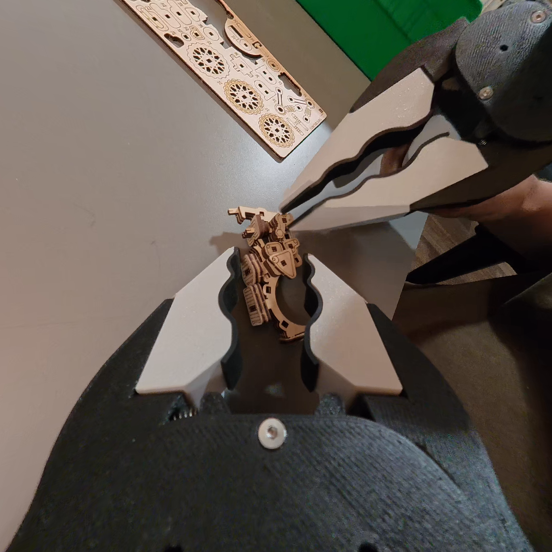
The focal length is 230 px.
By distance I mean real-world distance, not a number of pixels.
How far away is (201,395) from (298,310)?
106mm

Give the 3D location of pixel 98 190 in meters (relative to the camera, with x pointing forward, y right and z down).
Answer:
(0.127, -0.098, -0.047)

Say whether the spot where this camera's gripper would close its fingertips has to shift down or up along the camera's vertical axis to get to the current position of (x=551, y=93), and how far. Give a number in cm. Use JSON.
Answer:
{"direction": "up", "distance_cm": 7.0}

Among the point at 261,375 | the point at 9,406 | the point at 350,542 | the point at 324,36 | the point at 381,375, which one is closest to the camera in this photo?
the point at 350,542

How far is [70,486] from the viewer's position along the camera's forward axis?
0.150 feet

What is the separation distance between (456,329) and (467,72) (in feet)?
0.651

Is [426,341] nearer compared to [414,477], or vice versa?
[414,477]

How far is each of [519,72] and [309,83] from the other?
183mm

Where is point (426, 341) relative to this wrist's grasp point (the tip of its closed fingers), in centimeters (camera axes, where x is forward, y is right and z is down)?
(6.1, 13.9, 7.5)

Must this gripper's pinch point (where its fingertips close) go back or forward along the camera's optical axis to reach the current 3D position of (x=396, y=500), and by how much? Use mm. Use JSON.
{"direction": "back", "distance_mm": 111}

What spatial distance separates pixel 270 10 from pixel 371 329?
33.9cm

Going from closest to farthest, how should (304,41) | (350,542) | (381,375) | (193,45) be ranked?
(350,542), (381,375), (193,45), (304,41)

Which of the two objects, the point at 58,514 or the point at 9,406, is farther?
the point at 9,406

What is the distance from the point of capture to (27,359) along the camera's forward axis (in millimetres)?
99

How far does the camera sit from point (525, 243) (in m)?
0.244

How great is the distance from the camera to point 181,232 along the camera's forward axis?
142 mm

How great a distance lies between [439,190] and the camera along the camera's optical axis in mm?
117

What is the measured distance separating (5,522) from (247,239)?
0.509 ft

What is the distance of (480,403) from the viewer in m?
0.170

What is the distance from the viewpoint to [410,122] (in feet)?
0.398

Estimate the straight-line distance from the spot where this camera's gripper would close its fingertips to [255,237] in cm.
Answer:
1.8

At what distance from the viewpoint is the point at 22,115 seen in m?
0.121

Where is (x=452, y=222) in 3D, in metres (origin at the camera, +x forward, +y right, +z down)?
(1.859, 1.420, -0.430)

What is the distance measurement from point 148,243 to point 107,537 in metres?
0.121

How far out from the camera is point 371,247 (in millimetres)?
215

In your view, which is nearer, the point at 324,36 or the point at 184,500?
the point at 184,500

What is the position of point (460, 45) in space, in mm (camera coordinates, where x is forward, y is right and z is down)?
(116, 92, -115)
